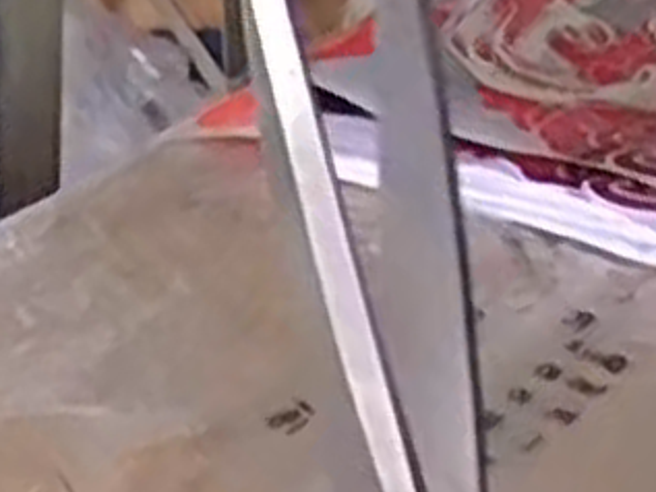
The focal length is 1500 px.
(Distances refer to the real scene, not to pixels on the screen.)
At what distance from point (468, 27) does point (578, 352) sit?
0.828 ft

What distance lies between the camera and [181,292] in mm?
676

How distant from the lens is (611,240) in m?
0.664

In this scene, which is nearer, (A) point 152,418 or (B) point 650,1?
(A) point 152,418

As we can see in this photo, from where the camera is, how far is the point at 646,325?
2.065 feet

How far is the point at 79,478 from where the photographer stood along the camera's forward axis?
559 mm

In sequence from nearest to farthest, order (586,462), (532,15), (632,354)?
(586,462) < (632,354) < (532,15)

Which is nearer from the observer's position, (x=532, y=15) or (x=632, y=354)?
(x=632, y=354)

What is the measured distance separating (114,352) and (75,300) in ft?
0.161

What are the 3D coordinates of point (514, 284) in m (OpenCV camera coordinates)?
(0.084, 0.017, 0.672)

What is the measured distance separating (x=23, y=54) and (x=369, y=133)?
0.649m

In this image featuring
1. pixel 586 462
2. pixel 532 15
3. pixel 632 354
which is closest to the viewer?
pixel 586 462

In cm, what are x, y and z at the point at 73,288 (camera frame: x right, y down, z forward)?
(-11.5, 1.9, 68.4)

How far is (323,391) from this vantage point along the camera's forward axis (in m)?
0.593

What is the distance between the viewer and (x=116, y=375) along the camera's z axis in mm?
620

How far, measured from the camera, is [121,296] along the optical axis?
675 mm

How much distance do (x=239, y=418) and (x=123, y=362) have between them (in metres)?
0.066

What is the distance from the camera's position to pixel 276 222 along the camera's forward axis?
74.1cm

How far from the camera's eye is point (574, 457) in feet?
1.819

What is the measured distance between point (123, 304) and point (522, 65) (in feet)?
0.802

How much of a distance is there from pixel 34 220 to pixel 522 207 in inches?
9.59

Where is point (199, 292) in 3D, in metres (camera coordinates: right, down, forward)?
(-0.057, 0.021, 0.674)

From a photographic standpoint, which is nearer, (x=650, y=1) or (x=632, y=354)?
(x=632, y=354)
